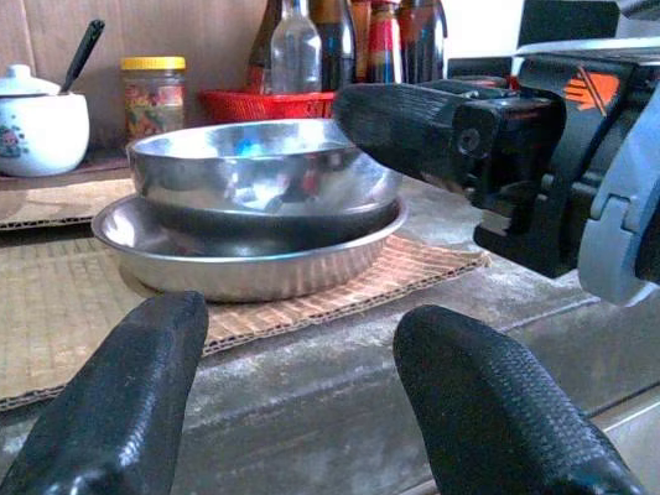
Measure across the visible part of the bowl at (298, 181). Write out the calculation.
Actual size ≈ 12.7 cm
Opposite edges: (135, 181), (400, 181)
Size in the image = 400 - 135 = 265 px
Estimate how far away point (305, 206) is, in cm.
22.0
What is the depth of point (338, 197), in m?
0.23
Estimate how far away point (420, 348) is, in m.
0.10
